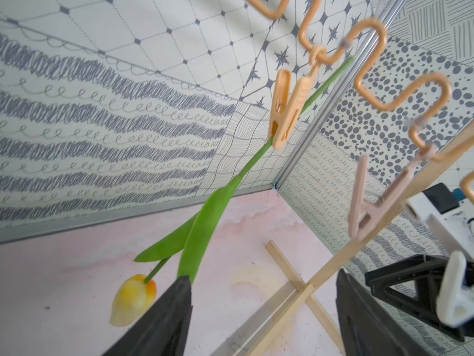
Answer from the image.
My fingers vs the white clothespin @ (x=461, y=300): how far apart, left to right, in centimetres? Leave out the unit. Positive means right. +18.6
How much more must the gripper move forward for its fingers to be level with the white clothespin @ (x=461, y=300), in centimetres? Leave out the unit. 5.5
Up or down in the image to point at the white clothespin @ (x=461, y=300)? down
